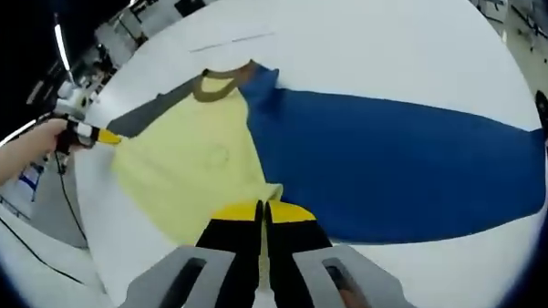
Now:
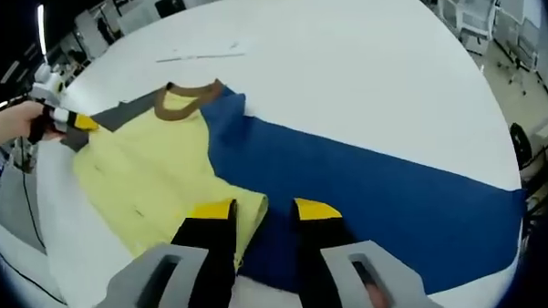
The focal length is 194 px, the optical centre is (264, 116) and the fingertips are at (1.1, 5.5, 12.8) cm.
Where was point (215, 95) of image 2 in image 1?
[250, 73]
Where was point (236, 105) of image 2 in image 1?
[271, 79]
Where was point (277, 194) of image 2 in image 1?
[314, 157]
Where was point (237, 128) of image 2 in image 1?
[272, 100]
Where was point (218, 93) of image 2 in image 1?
[253, 71]
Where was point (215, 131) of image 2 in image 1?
[254, 105]
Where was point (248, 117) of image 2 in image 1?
[280, 89]
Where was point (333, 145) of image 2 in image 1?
[362, 101]
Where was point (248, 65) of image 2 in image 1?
[279, 42]
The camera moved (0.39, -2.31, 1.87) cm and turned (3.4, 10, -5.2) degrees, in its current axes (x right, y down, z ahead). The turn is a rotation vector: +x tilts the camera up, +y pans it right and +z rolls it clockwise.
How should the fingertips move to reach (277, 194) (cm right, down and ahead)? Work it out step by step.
In image 1: (314, 157)
Lens distortion: too large to triangulate
Depth by eye ≈ 14.2 cm
Right of the camera ≈ 1.0 cm
Down from the camera ≈ 6.1 cm
Offset = (right, down, depth) − fingertips = (1.0, 6.1, 14.2) − (1.1, 5.5, 12.8) = (-0.1, 0.6, 1.4) cm
If I closed now, would that point be between the fingertips? maybe
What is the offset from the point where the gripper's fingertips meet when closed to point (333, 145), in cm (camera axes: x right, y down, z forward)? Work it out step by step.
In image 1: (362, 101)
Lens distortion: too large to triangulate
Depth by eye ≈ 16.1 cm
Right of the camera ≈ 6.0 cm
Down from the camera ≈ 2.6 cm
Offset = (right, down, depth) − fingertips = (6.0, 2.6, 16.1) − (1.1, 5.5, 12.8) = (4.9, -2.9, 3.3) cm
If I closed now, would that point be between the fingertips? no
